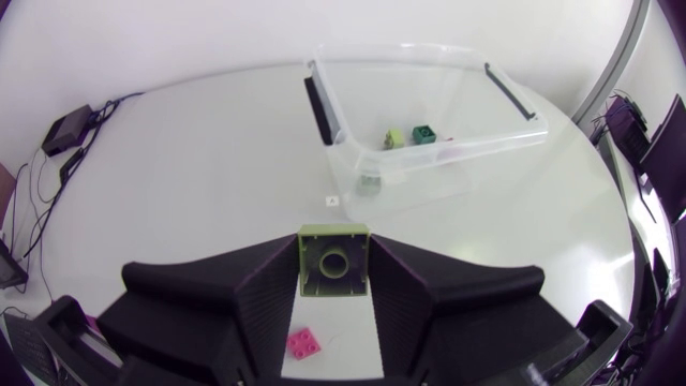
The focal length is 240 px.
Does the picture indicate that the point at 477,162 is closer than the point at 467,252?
No

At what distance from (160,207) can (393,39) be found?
61.8 cm

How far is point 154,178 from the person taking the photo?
0.349 m

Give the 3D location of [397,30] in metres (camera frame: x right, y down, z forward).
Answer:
(0.157, -0.352, 0.504)

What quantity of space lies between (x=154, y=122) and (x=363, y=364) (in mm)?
584

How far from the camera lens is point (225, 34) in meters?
0.443

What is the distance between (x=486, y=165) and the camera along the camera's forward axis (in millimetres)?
398

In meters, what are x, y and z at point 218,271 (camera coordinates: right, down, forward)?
(-0.027, 0.023, 0.050)

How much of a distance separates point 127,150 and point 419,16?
29.03 inches

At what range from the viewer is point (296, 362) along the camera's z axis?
0.221m

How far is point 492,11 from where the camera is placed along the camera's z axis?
44.4cm

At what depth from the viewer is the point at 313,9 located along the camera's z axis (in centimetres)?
43.7

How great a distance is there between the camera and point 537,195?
0.368m

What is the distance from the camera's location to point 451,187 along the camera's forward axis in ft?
1.203

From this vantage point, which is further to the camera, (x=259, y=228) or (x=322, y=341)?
(x=259, y=228)

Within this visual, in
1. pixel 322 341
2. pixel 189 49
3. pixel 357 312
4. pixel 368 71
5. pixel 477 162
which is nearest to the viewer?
pixel 322 341

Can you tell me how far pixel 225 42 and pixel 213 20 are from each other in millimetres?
63

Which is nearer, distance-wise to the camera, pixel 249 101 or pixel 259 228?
pixel 259 228

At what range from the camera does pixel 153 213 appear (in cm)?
31.3

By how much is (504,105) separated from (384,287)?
1.140 ft

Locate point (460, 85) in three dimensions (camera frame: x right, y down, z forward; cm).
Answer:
(21.5, -15.1, 35.1)

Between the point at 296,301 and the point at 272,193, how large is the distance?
0.517 ft

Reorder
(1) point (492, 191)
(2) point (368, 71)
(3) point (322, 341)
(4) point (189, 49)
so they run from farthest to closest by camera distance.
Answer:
(4) point (189, 49), (1) point (492, 191), (2) point (368, 71), (3) point (322, 341)
